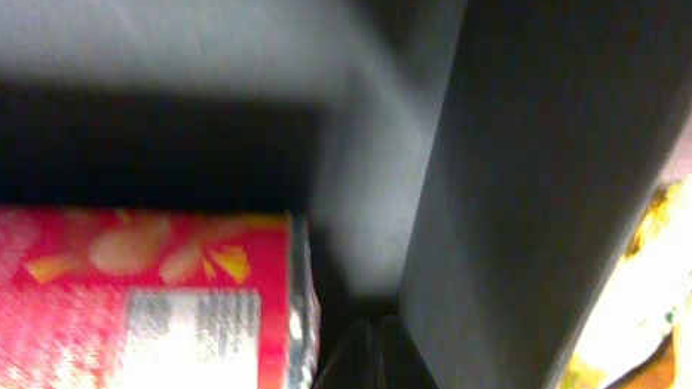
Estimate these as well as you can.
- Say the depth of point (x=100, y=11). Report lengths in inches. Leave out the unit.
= 4.5
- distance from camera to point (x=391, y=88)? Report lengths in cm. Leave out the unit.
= 13.2
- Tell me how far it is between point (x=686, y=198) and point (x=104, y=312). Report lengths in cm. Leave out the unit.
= 14.4
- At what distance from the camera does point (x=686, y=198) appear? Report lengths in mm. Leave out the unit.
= 124
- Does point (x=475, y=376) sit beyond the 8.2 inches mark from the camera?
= No.
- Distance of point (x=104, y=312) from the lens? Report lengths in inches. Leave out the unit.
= 4.0
